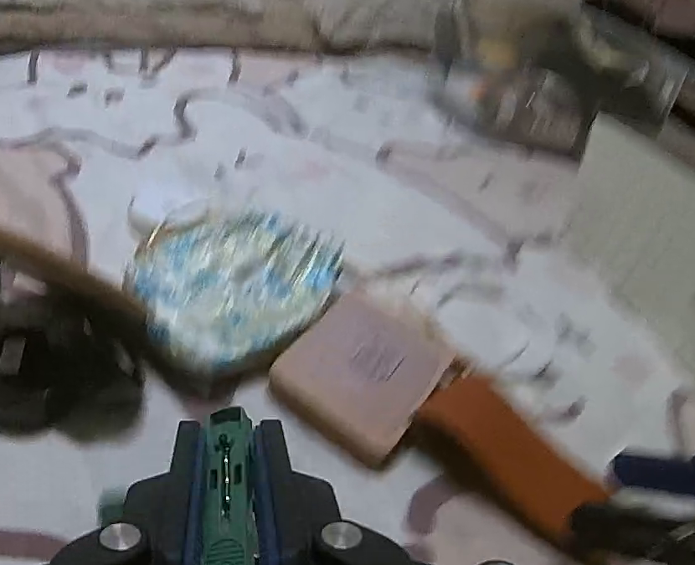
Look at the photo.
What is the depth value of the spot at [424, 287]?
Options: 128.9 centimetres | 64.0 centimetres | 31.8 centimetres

31.8 centimetres

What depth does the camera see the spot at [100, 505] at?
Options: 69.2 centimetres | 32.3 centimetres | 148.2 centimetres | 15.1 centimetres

15.1 centimetres

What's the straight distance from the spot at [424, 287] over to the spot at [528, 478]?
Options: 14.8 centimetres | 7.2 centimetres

14.8 centimetres

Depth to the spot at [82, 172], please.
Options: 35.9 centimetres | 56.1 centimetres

35.9 centimetres

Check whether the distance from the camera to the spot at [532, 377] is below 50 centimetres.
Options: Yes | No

Yes

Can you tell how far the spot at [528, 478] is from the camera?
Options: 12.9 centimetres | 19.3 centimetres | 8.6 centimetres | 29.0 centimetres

19.3 centimetres

